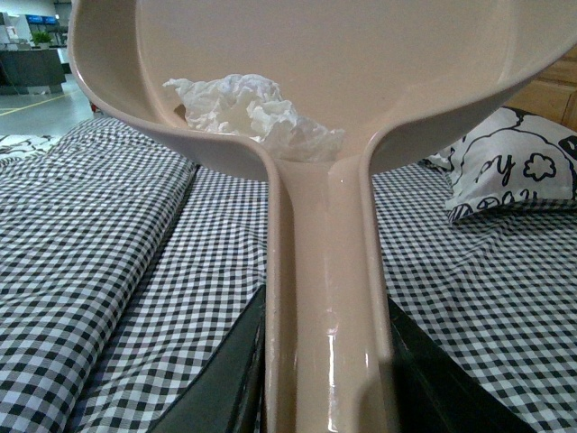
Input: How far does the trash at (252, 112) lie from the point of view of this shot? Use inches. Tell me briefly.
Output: The estimated depth of the trash at (252, 112) from the camera is 6.2 in.
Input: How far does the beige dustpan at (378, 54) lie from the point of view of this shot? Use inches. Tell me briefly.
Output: The estimated depth of the beige dustpan at (378, 54) from the camera is 6.9 in.
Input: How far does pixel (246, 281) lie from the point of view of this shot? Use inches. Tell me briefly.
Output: The estimated depth of pixel (246, 281) from the camera is 25.2 in.
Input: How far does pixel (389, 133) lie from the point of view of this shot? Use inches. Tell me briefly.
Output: The estimated depth of pixel (389, 133) from the camera is 3.6 in.
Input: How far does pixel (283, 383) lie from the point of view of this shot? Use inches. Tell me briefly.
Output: The estimated depth of pixel (283, 383) from the camera is 3.0 in.
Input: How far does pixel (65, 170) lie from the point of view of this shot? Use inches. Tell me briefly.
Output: The estimated depth of pixel (65, 170) from the camera is 39.4 in.
